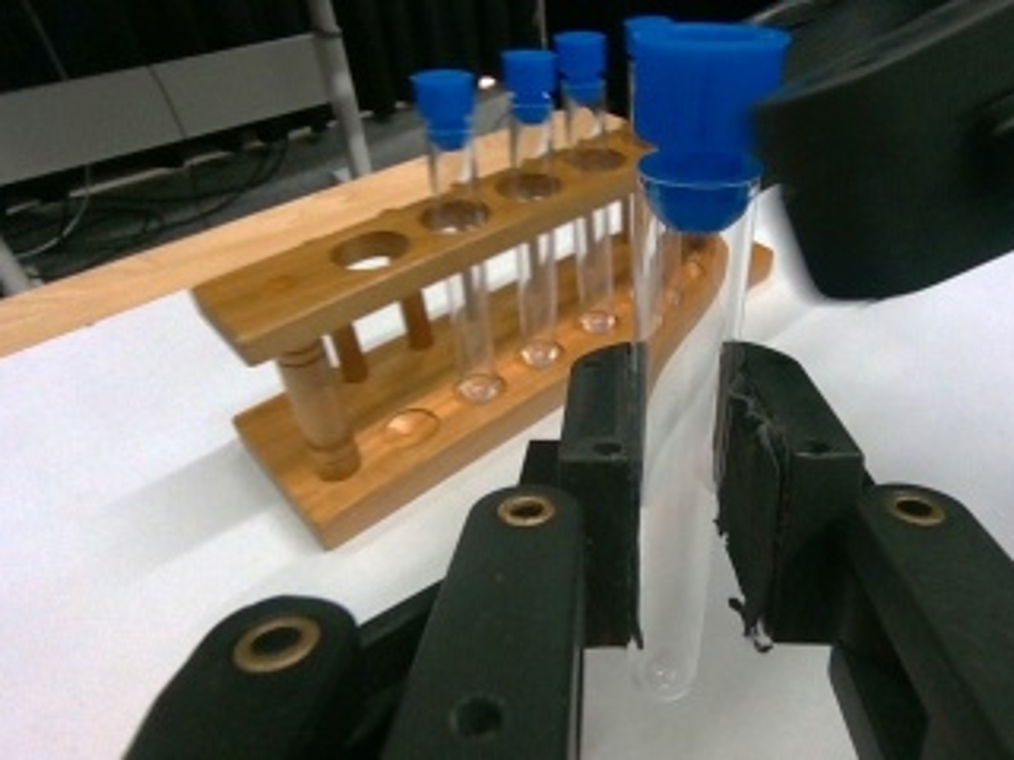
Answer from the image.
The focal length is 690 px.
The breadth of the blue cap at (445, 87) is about 14 mm.
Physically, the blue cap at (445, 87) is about 21 mm in length.
